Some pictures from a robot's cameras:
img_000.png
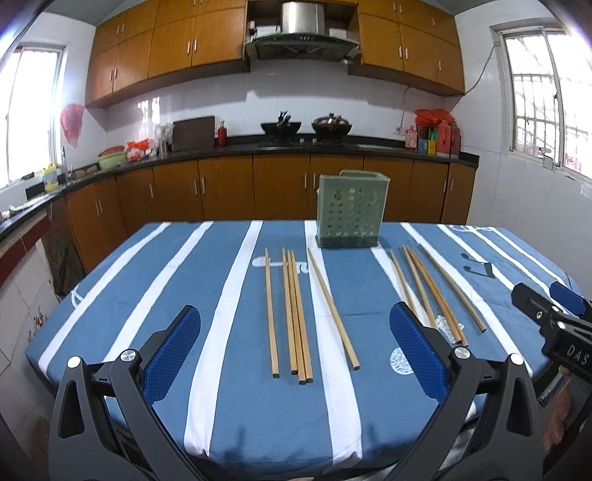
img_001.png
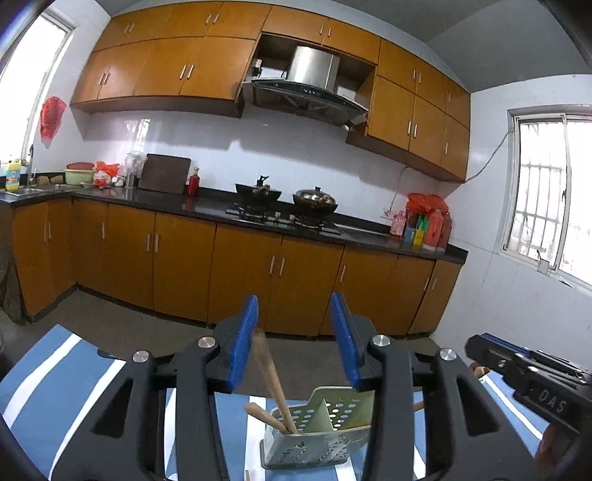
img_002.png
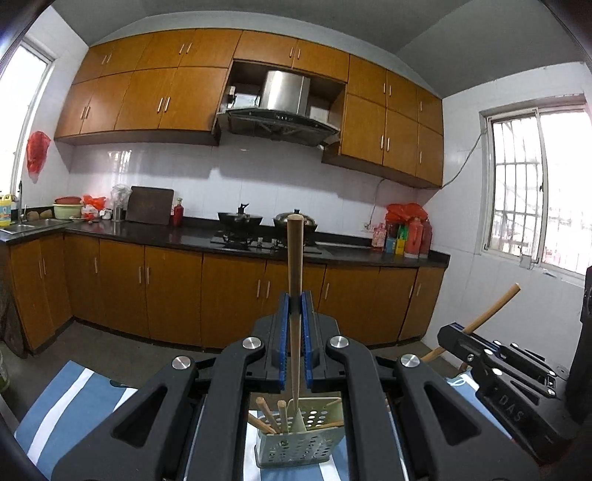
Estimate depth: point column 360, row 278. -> Around 1507 mm
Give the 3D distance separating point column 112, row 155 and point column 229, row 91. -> Around 1203 mm
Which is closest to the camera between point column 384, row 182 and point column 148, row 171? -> Point column 148, row 171
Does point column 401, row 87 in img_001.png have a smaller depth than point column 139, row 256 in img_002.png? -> No
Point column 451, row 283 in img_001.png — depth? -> Around 1604 mm
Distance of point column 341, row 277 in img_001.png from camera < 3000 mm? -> Yes
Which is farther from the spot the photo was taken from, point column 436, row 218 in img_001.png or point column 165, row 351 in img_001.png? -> Point column 436, row 218 in img_001.png
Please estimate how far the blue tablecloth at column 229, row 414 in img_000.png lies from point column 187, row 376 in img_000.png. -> Around 63 mm
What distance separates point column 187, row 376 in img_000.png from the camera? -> Around 186 mm
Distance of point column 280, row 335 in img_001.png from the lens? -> Around 1491 mm
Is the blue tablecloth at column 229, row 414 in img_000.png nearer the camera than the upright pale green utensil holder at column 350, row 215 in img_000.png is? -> Yes
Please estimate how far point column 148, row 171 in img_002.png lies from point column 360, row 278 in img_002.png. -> Around 1886 mm
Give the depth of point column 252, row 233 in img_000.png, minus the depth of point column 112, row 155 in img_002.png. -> -947 mm
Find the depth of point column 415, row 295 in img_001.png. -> Around 1551 mm
